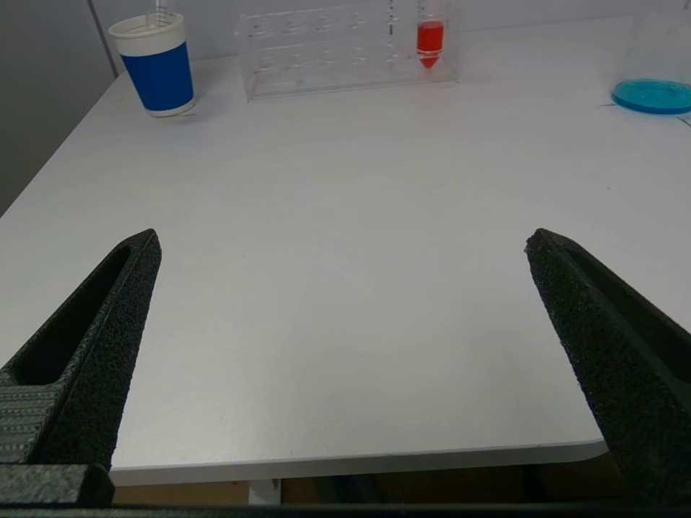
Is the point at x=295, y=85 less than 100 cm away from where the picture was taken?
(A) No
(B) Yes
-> (B)
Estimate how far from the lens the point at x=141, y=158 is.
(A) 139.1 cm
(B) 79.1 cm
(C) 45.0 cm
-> (C)
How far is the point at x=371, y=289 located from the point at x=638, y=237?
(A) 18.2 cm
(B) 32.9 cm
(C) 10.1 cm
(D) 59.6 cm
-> (A)
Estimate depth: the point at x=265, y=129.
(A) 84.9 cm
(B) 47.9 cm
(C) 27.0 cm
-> (B)
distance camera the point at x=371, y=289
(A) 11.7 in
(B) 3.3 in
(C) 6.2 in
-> (A)
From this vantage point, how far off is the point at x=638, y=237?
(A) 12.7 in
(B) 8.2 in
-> (A)
